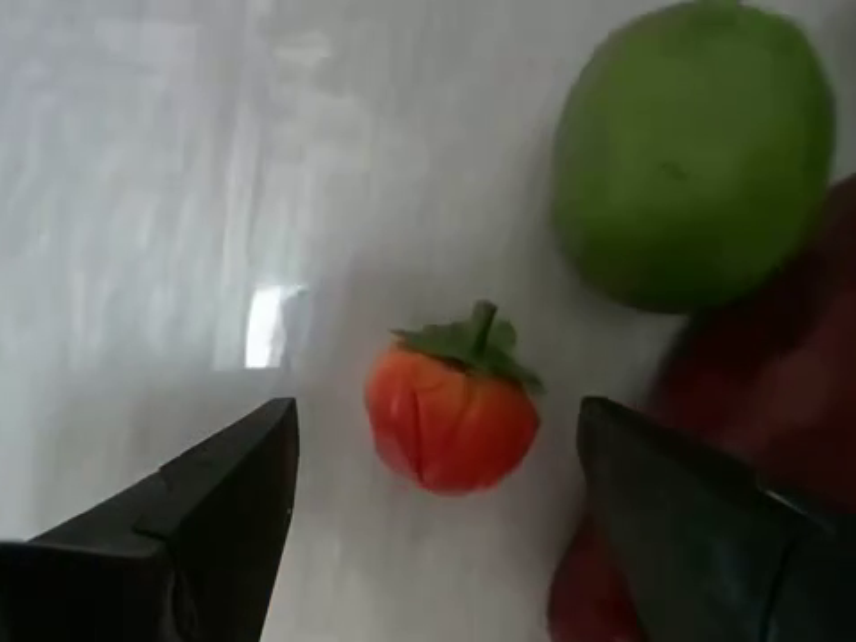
### After rotating this photo by 180 degrees, is the green fruit at column 694, row 152 to the left or right of the small tomato at column 453, row 416?
A) right B) left
B) left

### When handing tools across in bottom-to-top image order, which of the green fruit at column 694, row 152 or the small tomato at column 453, row 416 passes over first?
A) the small tomato B) the green fruit
A) the small tomato

### Suppose something hits the green fruit at column 694, row 152 on the side next to the small tomato at column 453, row 416. Does the green fruit at column 694, row 152 move right or left in the image?
A) left B) right
B) right

### If detections are sorted by top-left-origin y in descending order, which comes first, the small tomato at column 453, row 416 or the green fruit at column 694, row 152?
A) the green fruit B) the small tomato
B) the small tomato

